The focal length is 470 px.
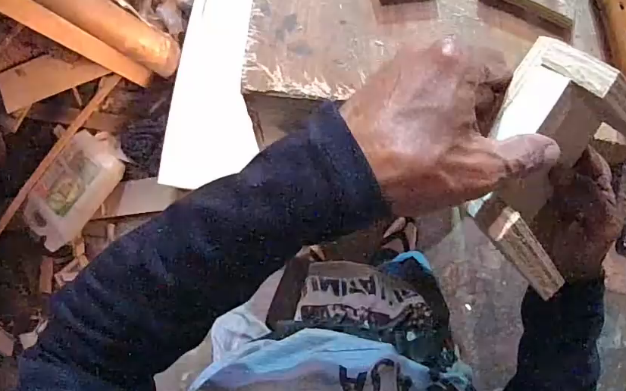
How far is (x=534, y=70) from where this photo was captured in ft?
0.770

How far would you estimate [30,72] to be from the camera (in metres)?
1.050

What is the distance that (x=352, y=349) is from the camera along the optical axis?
36.0 cm

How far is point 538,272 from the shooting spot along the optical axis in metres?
0.238

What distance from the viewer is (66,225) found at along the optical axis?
1.154 metres
